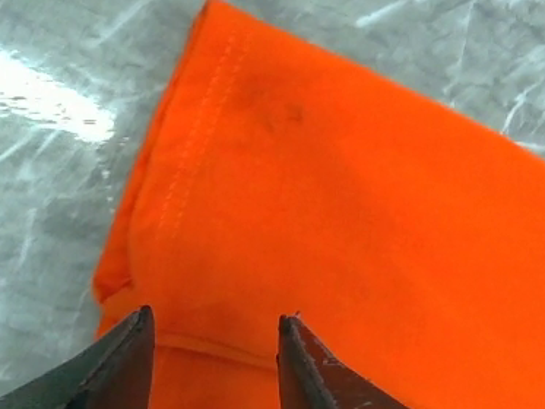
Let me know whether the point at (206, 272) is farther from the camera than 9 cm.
yep

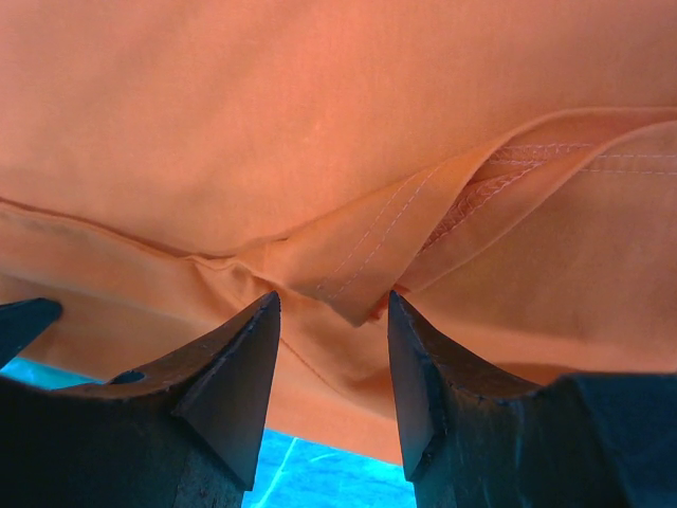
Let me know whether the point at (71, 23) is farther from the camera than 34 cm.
nope

